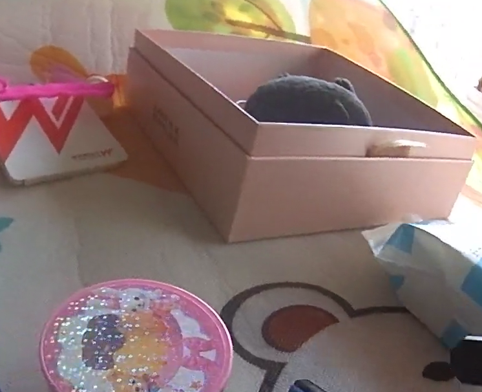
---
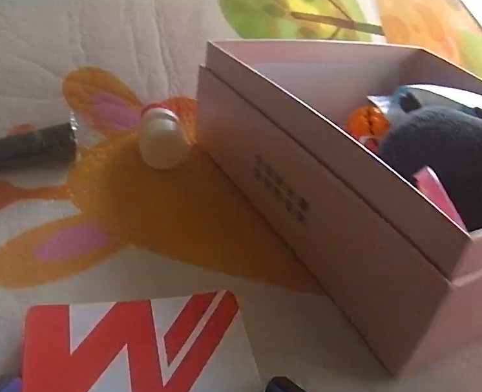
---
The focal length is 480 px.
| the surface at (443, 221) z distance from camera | 150 mm |
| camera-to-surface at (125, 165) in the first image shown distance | 307 mm |
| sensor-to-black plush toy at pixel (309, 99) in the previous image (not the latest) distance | 308 mm |
